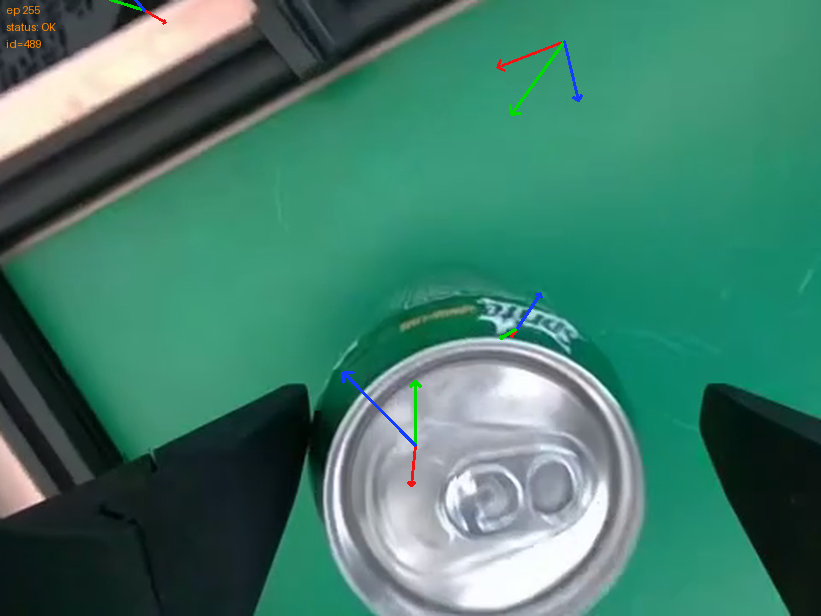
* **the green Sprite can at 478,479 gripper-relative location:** Left: 0.3 inches / down: 0.2 inches / back: 0.6 inches.
